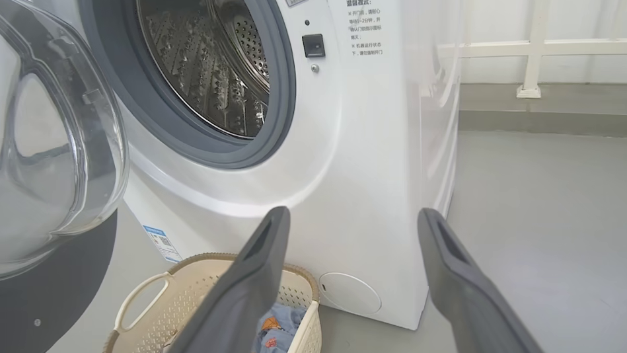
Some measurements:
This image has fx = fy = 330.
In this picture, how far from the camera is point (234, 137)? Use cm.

Around 56.6 centimeters.

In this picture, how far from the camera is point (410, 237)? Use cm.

Around 39.5 centimeters.

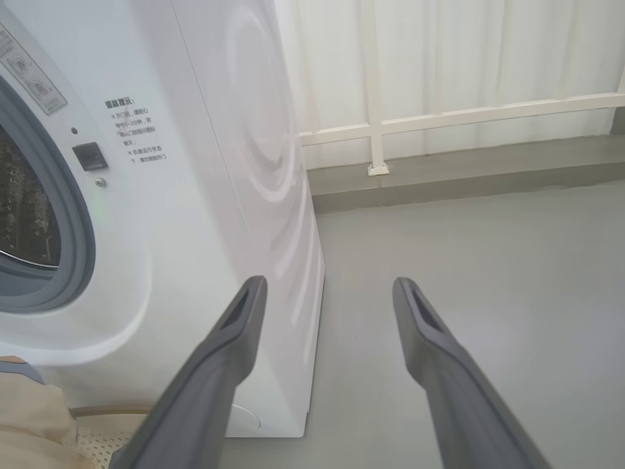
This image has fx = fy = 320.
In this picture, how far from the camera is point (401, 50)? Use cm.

Around 105.4 centimeters.

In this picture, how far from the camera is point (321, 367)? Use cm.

Around 59.4 centimeters.

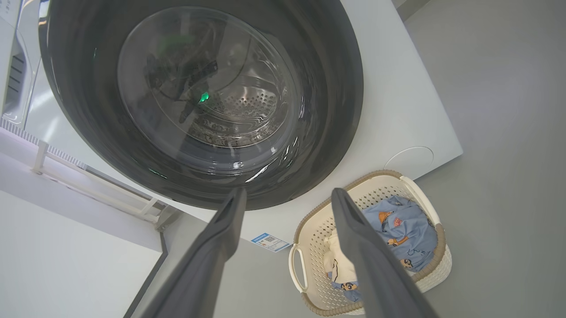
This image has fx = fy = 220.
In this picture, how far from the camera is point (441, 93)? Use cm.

Around 61.8 centimeters.

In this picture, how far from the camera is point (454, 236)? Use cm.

Around 42.4 centimeters.

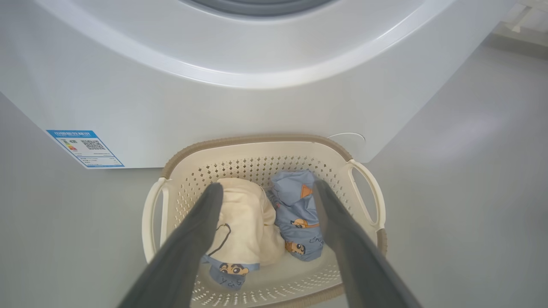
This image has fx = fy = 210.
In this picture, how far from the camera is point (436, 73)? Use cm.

Around 28.1 centimeters.

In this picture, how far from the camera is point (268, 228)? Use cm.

Around 34.4 centimeters.

